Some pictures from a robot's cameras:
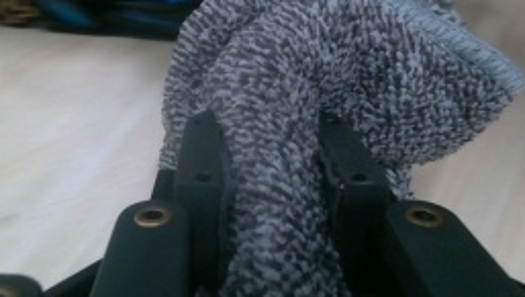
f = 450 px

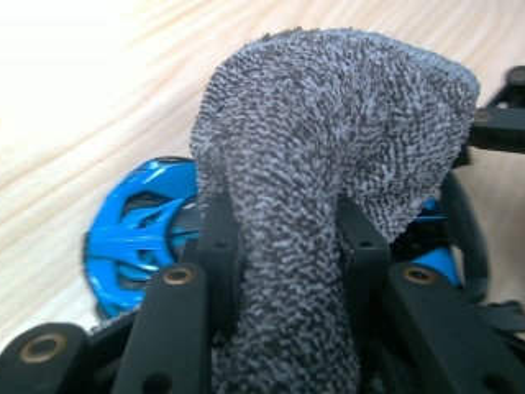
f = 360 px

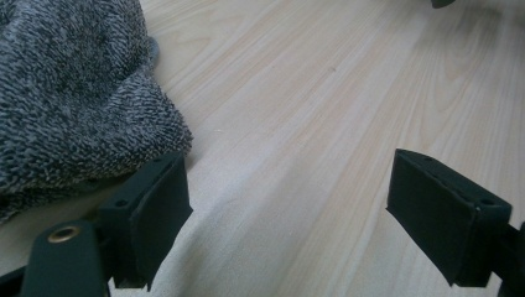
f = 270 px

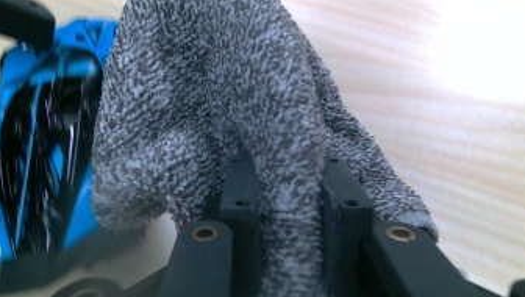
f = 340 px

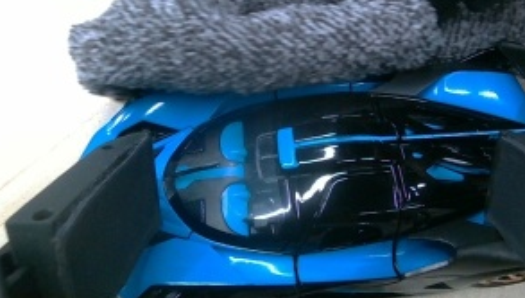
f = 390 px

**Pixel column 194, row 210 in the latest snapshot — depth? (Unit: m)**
0.102

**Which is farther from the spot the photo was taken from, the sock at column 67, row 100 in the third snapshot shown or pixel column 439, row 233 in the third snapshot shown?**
sock at column 67, row 100 in the third snapshot shown

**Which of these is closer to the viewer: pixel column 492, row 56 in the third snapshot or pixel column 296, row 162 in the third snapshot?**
pixel column 296, row 162 in the third snapshot

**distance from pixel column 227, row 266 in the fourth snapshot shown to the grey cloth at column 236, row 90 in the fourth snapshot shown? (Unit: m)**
0.041

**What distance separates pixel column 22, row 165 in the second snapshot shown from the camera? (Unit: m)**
0.154

